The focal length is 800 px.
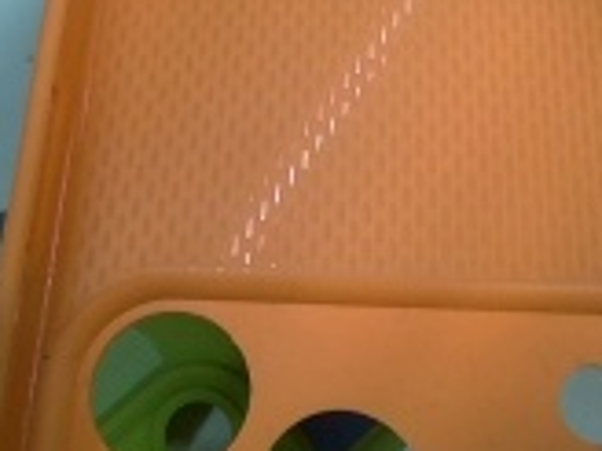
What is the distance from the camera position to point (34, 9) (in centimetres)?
17.9

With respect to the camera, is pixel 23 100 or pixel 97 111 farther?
pixel 23 100

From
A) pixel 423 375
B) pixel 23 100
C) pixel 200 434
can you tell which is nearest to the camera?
pixel 423 375

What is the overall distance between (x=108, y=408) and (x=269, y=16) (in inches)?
3.61

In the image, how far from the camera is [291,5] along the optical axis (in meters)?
0.09

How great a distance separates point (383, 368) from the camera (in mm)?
77

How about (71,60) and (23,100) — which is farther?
(23,100)

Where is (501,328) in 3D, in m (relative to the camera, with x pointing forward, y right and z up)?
(0.079, 0.020, -0.010)

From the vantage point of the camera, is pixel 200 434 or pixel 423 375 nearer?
pixel 423 375

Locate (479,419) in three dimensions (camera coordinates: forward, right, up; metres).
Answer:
(0.077, 0.017, -0.018)

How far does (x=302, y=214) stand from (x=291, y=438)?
0.257ft

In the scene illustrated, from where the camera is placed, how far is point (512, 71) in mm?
86

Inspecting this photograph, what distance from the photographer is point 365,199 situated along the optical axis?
8.2cm

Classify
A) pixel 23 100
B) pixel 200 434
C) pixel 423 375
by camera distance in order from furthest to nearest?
pixel 23 100 → pixel 200 434 → pixel 423 375

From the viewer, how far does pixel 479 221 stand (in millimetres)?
82

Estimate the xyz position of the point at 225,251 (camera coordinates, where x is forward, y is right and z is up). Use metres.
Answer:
(0.080, -0.008, -0.003)

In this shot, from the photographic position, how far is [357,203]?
81mm

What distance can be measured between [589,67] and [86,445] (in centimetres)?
6.6

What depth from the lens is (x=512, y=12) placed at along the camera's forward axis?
88 mm

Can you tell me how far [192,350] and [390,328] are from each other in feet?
0.27

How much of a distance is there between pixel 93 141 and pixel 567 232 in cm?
5.0

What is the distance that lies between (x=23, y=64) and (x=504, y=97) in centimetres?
12.6

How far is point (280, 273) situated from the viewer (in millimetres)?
79
